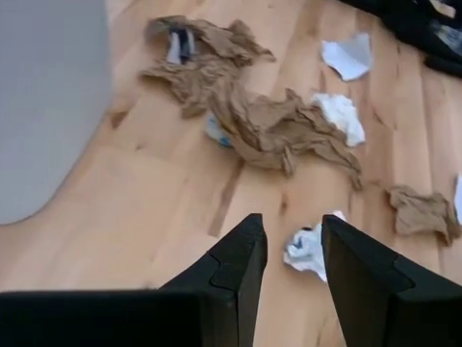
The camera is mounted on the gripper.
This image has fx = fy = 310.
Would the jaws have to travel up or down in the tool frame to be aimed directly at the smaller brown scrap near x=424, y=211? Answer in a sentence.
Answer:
Go down.
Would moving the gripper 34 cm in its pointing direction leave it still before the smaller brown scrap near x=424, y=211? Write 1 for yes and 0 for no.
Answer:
0
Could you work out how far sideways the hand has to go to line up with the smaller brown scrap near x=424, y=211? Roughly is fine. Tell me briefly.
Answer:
Should be 16 cm right.
